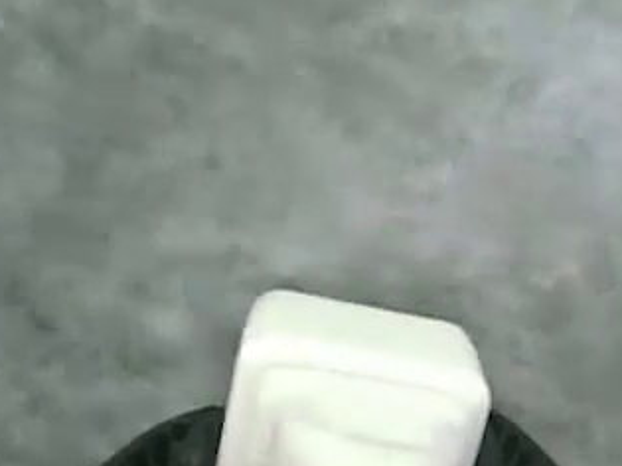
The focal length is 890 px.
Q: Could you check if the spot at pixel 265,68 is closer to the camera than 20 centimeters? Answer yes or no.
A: Yes.
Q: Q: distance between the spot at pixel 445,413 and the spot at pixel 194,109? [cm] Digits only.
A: 4.9
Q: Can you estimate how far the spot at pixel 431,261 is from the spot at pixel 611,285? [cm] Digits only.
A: 2.4
